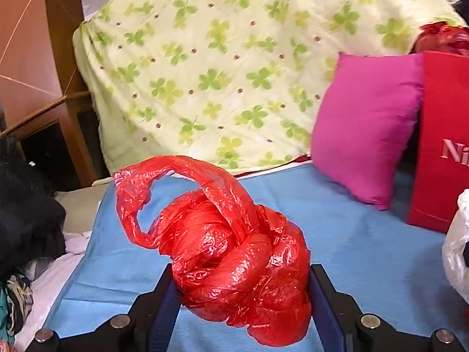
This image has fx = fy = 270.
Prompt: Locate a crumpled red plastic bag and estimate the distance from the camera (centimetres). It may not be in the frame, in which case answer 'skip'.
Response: (x=237, y=268), 9 cm

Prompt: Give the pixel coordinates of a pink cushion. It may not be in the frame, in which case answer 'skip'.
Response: (x=365, y=123)

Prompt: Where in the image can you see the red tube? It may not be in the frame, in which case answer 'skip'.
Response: skip

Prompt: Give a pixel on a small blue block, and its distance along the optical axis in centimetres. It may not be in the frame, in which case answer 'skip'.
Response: skip

